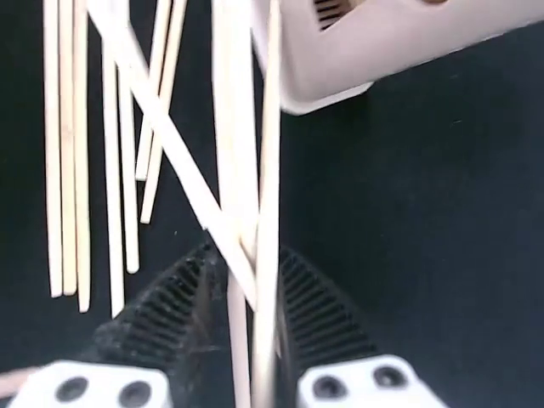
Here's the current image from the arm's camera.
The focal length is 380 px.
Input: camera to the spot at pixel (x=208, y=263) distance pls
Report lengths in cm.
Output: Roughly 11.6 cm from the viewpoint.
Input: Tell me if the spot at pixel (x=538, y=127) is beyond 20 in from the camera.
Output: No
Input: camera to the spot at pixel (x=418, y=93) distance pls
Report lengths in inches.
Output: Its depth is about 9.8 in.
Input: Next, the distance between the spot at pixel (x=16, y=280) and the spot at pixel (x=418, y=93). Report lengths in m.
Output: That's roughly 0.247 m.
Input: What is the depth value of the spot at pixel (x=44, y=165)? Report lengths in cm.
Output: The spot at pixel (x=44, y=165) sits about 18.3 cm away.
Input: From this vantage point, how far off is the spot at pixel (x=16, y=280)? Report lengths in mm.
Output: Estimated at 181 mm.
